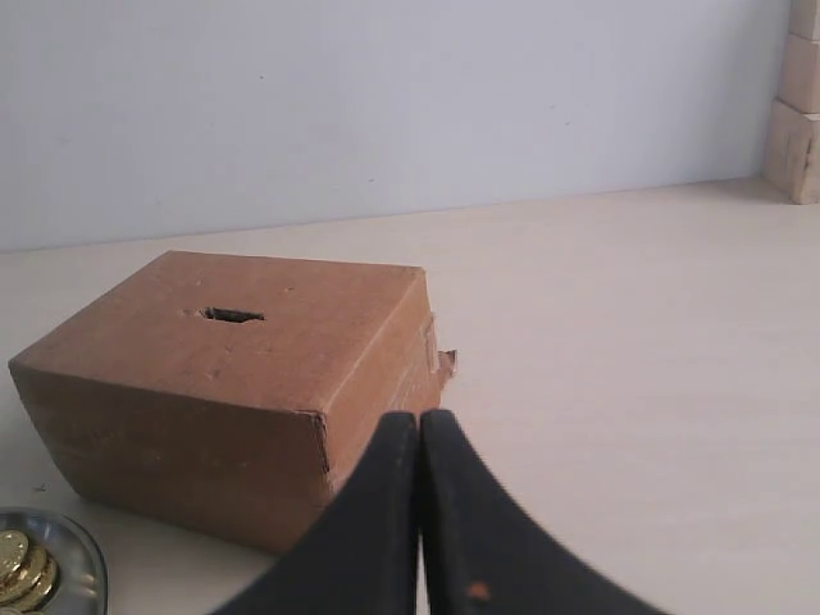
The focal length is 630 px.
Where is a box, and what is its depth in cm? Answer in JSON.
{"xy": [219, 386], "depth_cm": 30.4}
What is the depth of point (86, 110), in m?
0.690
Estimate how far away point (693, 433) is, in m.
0.378
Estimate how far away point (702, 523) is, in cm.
32.7
